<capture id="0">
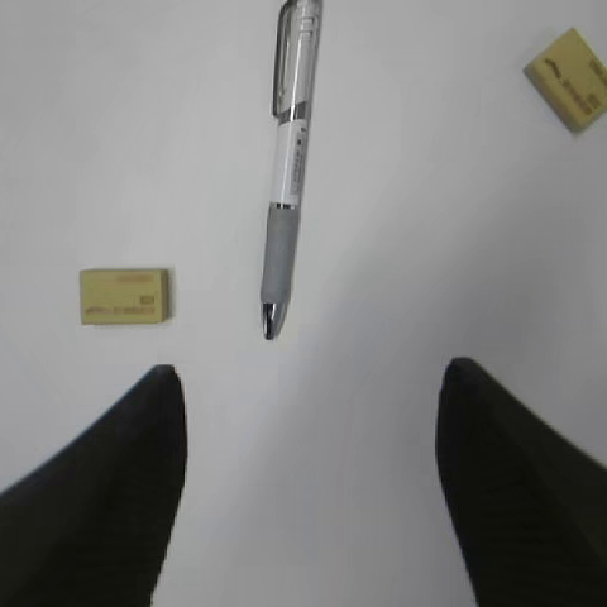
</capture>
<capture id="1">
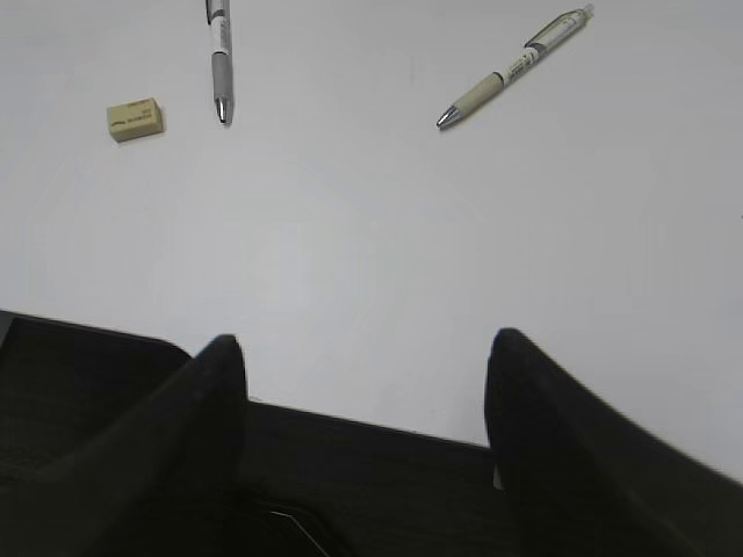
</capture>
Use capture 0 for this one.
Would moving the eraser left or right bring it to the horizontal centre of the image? left
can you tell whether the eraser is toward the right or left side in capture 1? left
